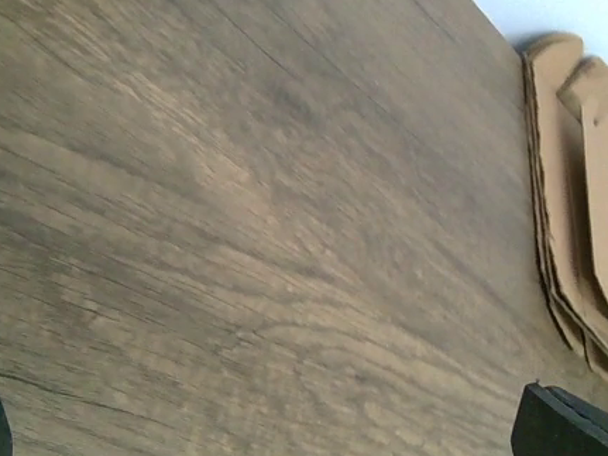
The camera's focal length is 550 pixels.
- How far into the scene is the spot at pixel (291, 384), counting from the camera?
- 23.6 cm.
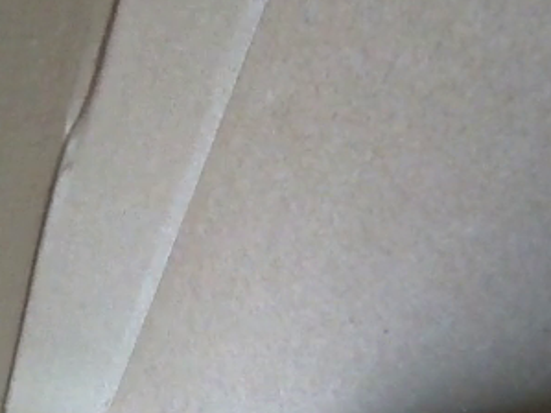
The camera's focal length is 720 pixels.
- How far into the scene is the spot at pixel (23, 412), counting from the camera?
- 19.5 cm.
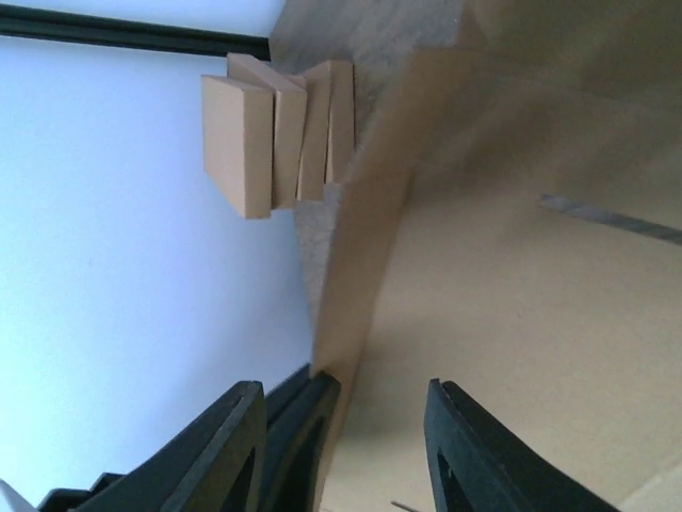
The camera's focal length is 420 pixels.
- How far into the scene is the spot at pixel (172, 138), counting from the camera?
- 66.7 cm.
